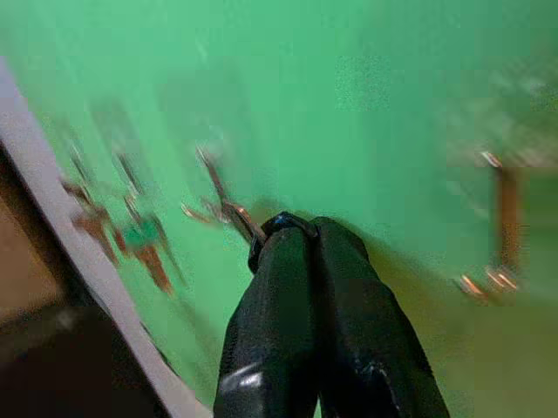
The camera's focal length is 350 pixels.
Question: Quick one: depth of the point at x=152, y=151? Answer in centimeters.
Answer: 15.8 centimeters

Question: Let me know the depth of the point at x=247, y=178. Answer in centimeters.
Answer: 11.6 centimeters

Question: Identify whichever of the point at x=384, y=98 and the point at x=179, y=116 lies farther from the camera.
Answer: The point at x=179, y=116

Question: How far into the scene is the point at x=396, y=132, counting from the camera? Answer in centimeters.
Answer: 7.5 centimeters

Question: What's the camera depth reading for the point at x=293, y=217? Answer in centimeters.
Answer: 10.2 centimeters

